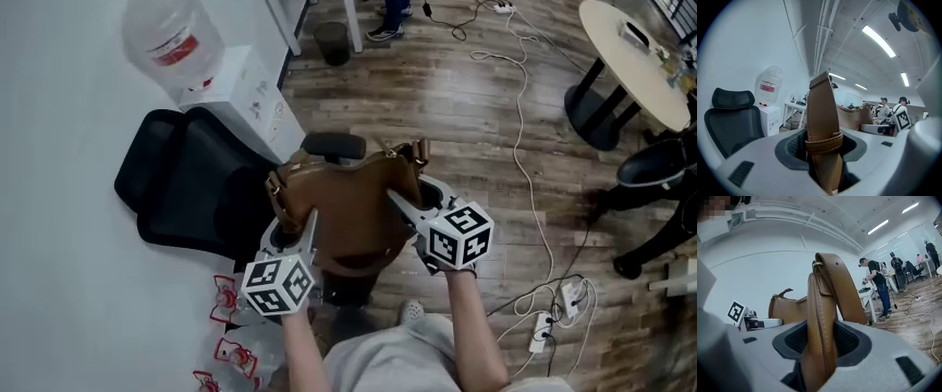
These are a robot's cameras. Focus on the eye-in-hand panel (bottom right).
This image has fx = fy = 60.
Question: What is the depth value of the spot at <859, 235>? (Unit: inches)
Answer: approx. 98.2in

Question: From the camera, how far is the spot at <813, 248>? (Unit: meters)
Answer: approx. 1.450m

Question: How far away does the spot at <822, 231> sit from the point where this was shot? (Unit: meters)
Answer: approx. 1.331m

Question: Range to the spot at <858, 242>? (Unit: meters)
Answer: approx. 2.833m

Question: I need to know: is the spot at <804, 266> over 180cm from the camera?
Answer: no

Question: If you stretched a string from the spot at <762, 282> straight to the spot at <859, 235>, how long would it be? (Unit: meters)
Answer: approx. 4.866m

